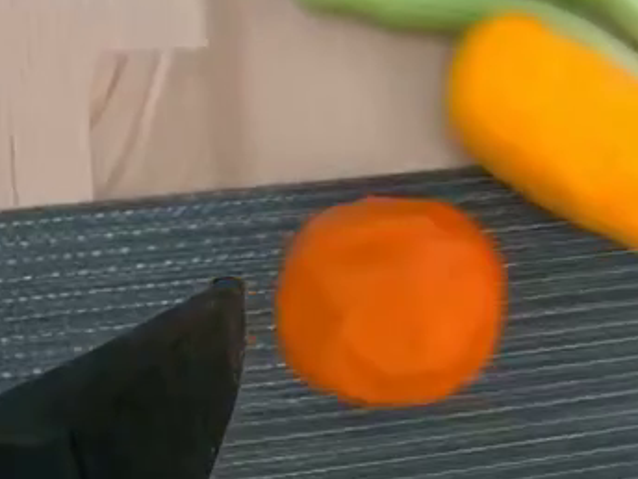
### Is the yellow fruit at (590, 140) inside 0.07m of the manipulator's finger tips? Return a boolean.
False

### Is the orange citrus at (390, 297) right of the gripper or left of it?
left

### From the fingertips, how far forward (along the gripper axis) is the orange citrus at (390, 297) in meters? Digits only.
0.060

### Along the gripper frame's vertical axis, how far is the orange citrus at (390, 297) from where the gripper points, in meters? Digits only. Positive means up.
-0.034

